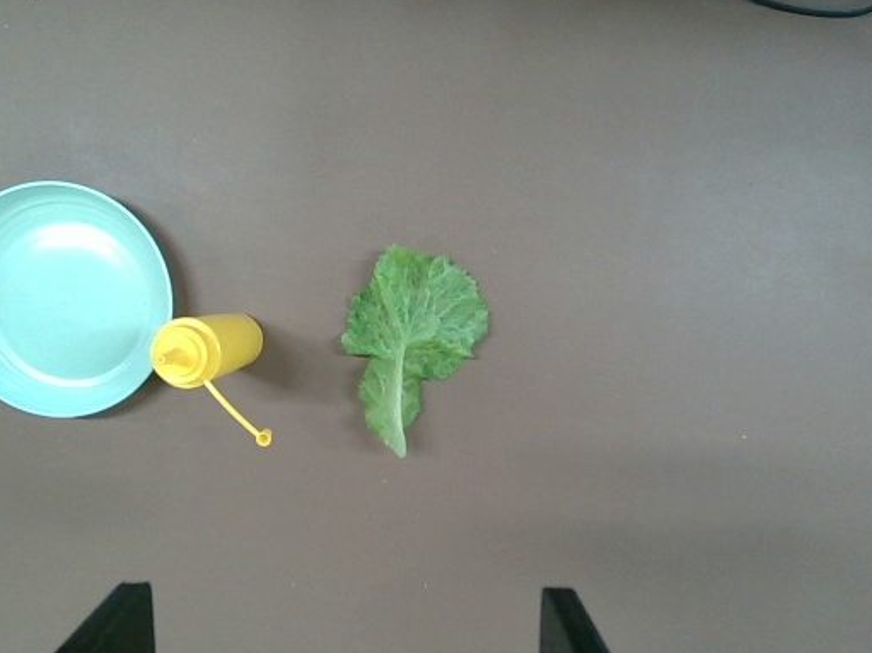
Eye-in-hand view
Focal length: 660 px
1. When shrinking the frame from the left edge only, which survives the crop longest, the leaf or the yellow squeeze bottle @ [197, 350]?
The leaf
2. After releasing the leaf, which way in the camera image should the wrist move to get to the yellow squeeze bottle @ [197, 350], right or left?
Left
